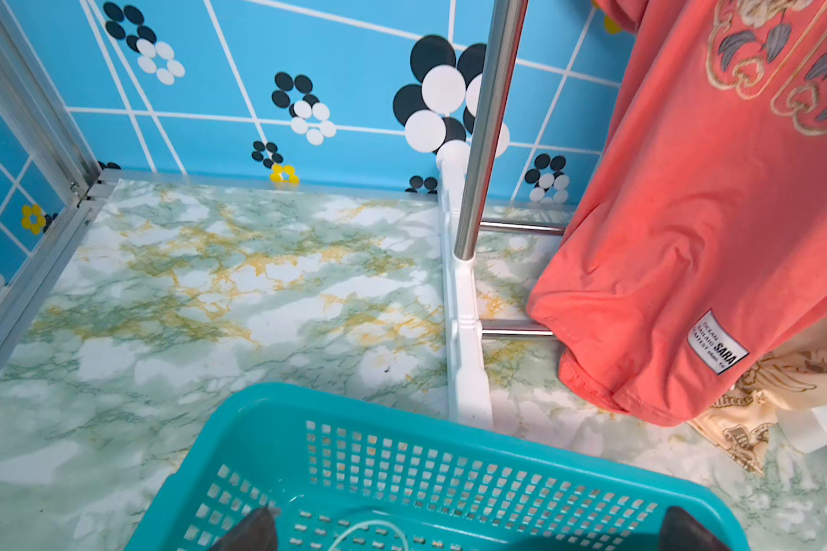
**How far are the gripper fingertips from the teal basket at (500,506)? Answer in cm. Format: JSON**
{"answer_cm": 22.6}

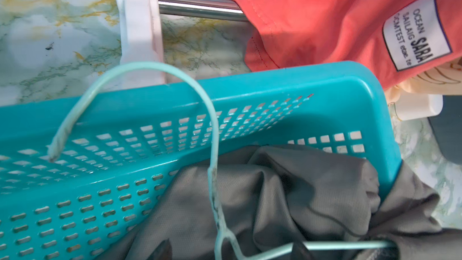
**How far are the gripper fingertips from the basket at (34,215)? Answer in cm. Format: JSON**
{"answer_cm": 16.6}

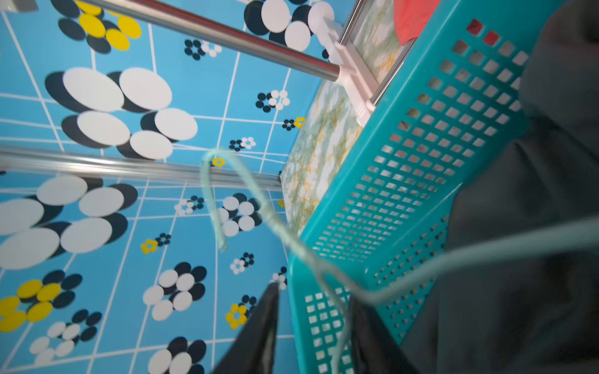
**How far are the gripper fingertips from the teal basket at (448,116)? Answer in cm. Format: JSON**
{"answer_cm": 15.2}

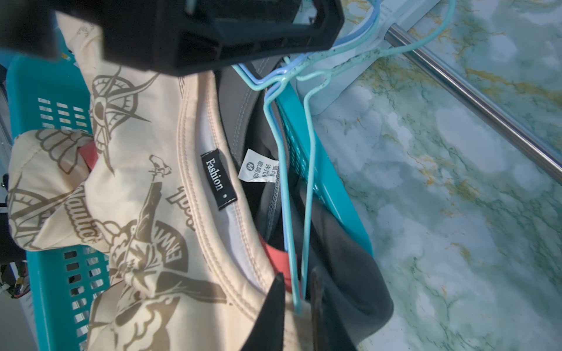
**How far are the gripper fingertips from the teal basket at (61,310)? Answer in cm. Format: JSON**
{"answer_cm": 20.6}

